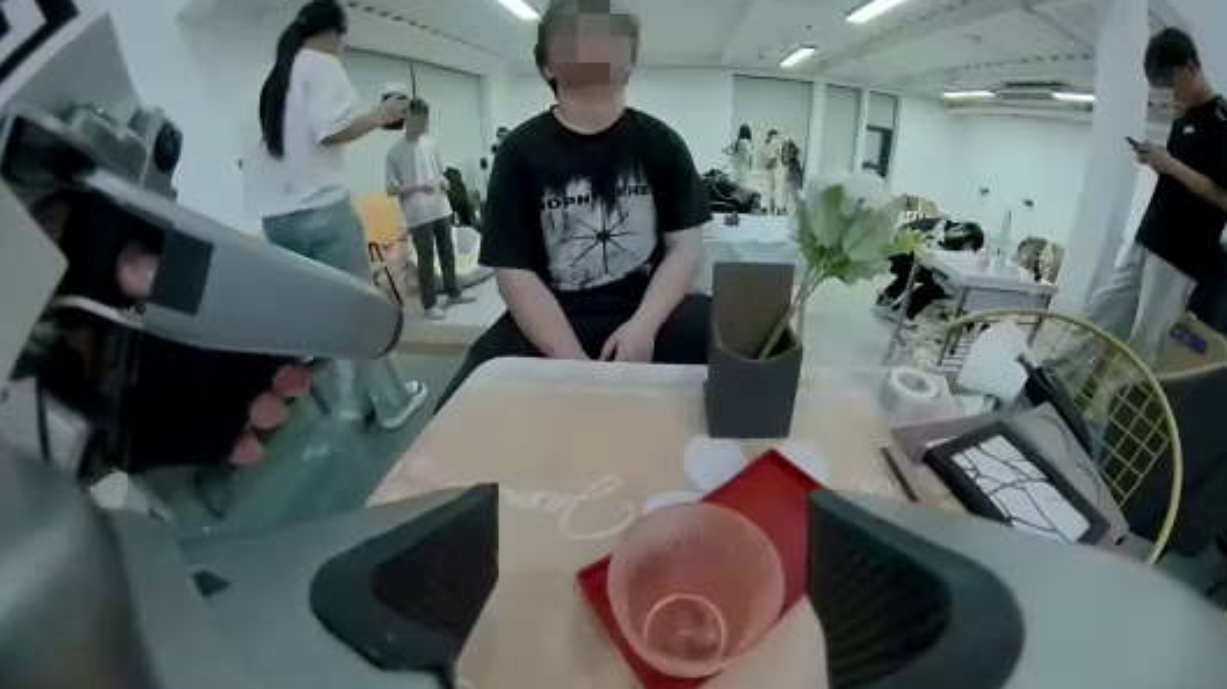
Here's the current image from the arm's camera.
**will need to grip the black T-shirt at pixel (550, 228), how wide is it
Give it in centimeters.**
32.2 centimeters

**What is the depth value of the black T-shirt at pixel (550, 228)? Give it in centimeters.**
66.9 centimeters

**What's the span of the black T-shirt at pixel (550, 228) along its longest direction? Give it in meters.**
0.461 meters

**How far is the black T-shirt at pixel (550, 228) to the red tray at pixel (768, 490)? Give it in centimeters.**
59.2 centimeters

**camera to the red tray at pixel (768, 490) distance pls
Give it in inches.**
10.4 inches

